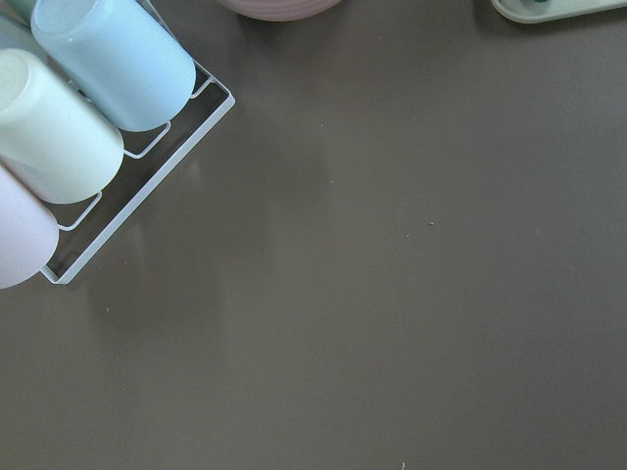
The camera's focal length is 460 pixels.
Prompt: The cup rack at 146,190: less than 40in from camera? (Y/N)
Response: Y.

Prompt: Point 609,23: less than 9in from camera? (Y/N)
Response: N.

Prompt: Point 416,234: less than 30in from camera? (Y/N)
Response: Y.

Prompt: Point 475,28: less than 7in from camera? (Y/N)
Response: N.

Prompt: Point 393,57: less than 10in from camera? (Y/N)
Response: N.

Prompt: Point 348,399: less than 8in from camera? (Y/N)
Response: N.

